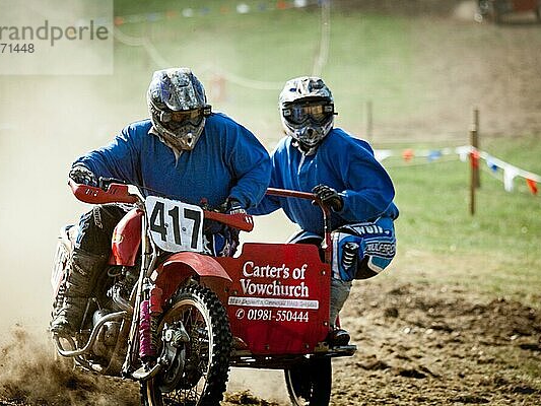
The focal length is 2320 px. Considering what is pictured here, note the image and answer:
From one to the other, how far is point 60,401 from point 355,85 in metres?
47.4

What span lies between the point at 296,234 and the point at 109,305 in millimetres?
2070

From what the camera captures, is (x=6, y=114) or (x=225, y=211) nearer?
(x=225, y=211)

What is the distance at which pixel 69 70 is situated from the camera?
139 ft

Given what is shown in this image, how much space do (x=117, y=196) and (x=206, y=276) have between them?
86 cm

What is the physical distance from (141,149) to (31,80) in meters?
26.6

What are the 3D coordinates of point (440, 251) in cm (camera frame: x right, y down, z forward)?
(217, 62, 2980)

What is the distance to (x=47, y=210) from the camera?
85.6 feet

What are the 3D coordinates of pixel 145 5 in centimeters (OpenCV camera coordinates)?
(-365, -576, 6780)

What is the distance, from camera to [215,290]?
1335cm

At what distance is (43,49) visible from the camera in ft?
129

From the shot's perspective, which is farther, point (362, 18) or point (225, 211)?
point (362, 18)

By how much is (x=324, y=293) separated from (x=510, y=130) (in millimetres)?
39044

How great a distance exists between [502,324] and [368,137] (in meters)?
28.4

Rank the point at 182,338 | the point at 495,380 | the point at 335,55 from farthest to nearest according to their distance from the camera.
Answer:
the point at 335,55, the point at 495,380, the point at 182,338

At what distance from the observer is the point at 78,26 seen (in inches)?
1645

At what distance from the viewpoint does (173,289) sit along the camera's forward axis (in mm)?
13288

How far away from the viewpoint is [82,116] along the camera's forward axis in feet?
143

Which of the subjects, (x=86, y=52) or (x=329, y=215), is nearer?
(x=329, y=215)

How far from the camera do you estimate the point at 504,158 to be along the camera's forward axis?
154 feet

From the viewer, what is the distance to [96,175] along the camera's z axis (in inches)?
560

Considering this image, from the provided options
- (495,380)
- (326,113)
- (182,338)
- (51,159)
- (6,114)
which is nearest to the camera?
(182,338)

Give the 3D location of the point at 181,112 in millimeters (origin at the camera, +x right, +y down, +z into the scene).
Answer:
(-532, -542, 13843)
